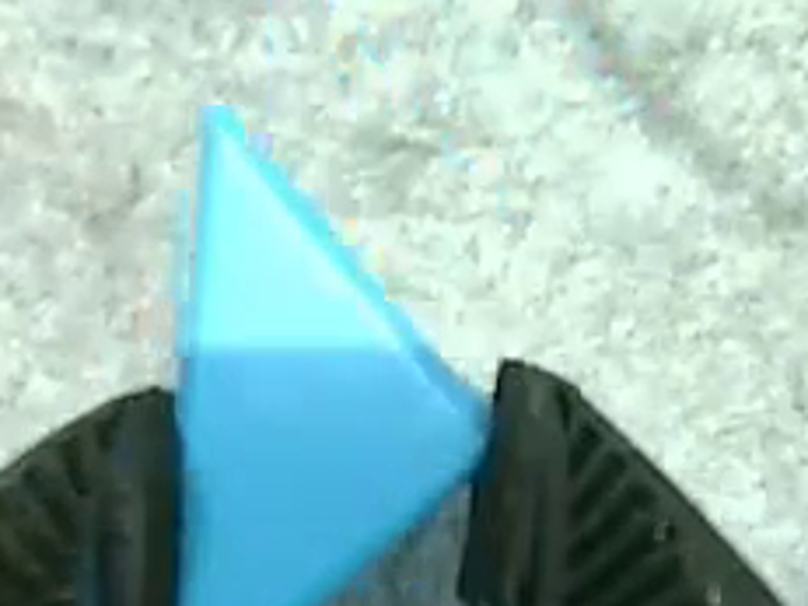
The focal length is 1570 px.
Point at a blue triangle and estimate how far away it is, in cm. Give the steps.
Location: (281, 401)
Opposite edges: (176, 426), (479, 449)
Span in pixels = sqrt((479 - 176)^2 + (449 - 426)^2) = 304 px
Physical span ≈ 2.4 cm
Depth = focal length * physical span / span in pixels = 1570 * 2.4 / 304 = 12.4 cm
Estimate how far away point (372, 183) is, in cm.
14.2
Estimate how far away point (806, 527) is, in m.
0.147
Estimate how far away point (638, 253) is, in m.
0.143
